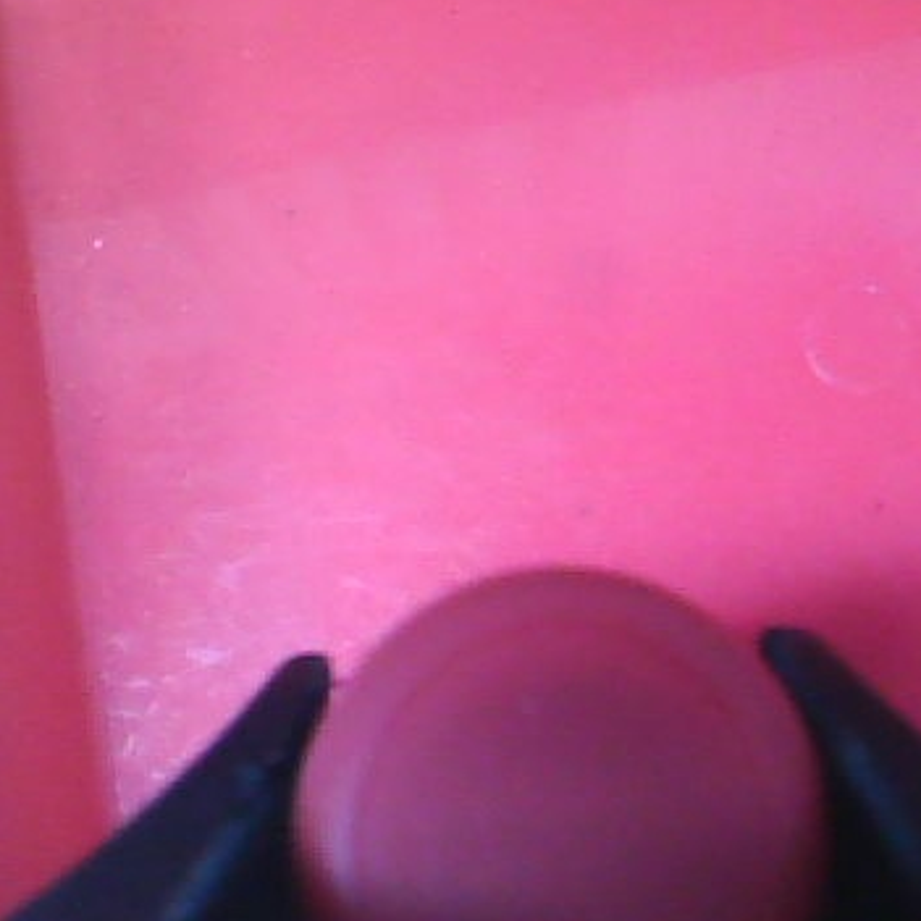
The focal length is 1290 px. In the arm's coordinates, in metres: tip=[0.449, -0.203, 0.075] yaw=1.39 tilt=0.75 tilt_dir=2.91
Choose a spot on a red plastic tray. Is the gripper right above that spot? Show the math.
Red plastic tray: pixel (819, 208)
Going straight down, the gripper lands at: (568, 744)
Offset right in the picture ~ 0.042 m
Offset up in the picture ~ 0.082 m
Picture right, in the arm's axes = (cos(yaw), sin(yaw)) = (cos(1.39), sin(1.39)) = (0.180, 0.984)
Picture up, in the arm's axes = (-sin(yaw), cos(yaw)) = (-0.984, 0.180)
Move = offset right * picture right + offset up * picture up = 0.042 * (0.180, 0.984) + 0.082 * (-0.984, 0.180) = (-0.073, 0.056) m
Goal = tip + move = (0.449, -0.203) + (-0.073, 0.056) = (0.376, -0.147) m
Distance to move = sqrt((-0.073)**2 + 0.056**2) = 0.092 m
Lined up (within 0.02 m)? 0.092 >= 0.02, so no
